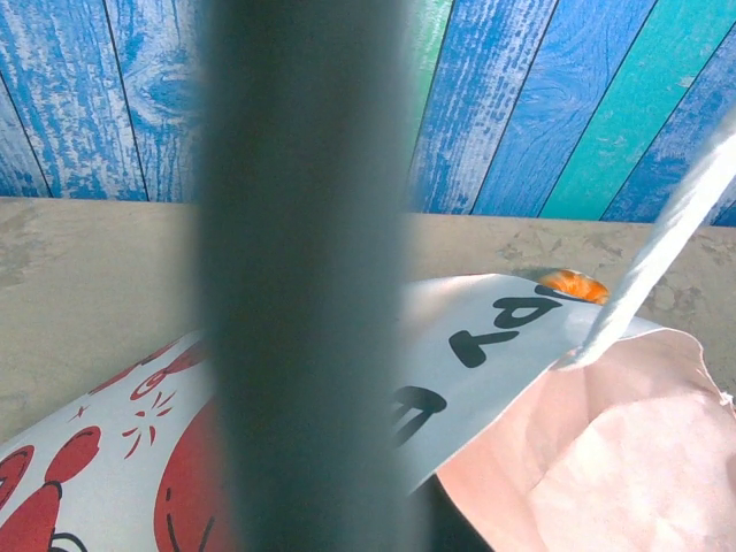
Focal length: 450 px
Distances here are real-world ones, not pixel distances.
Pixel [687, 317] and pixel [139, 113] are 23.9in apart.
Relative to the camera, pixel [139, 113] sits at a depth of 16.6in.
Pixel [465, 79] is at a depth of 17.4in.
